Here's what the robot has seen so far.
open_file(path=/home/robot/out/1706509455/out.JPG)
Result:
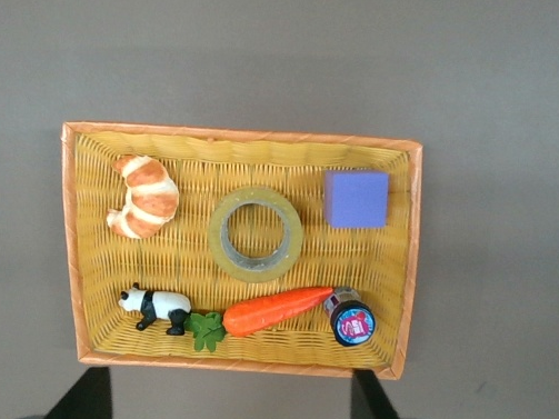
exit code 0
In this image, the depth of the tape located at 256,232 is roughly 54.9 cm.
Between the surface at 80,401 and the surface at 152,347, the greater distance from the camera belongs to the surface at 152,347.
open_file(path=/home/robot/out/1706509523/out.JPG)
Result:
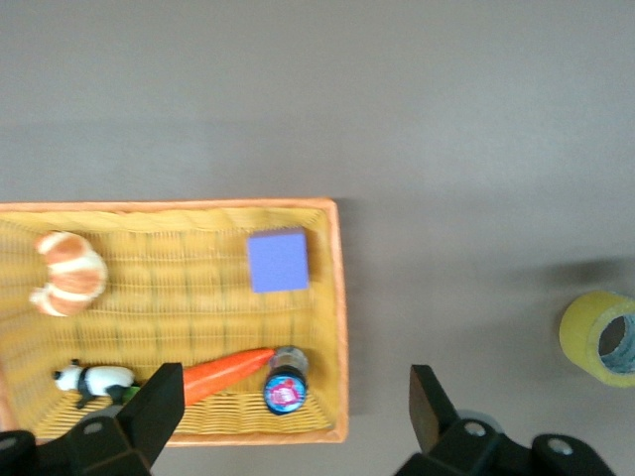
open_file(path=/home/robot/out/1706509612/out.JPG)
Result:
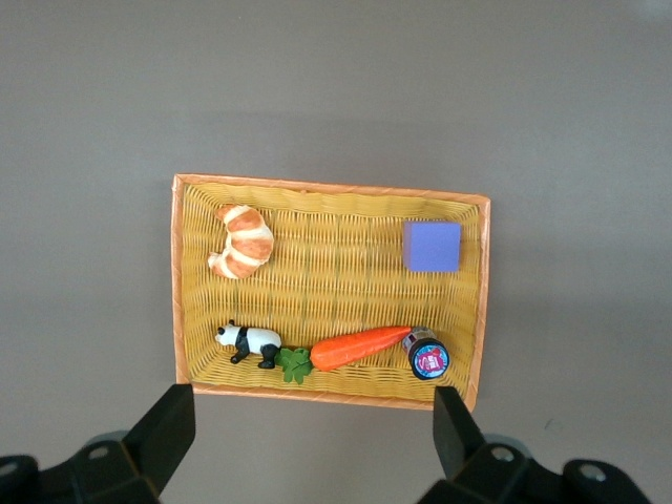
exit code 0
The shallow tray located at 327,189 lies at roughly 50.4 cm from the camera.
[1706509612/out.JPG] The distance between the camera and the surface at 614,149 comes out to 55.9 cm.
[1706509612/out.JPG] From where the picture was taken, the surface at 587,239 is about 57.4 cm away.
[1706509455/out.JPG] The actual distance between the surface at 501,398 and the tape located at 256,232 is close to 41.9 cm.
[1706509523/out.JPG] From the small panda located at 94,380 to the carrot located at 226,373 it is 15.7 cm.
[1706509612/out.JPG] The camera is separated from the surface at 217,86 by 55.1 cm.
